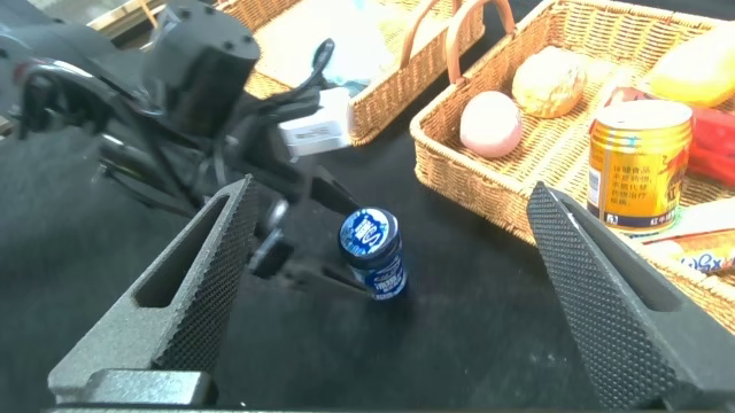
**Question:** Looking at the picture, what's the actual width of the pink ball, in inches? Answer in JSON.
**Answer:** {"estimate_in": 2.4}

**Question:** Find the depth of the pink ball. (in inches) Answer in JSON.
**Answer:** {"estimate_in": 15.1}

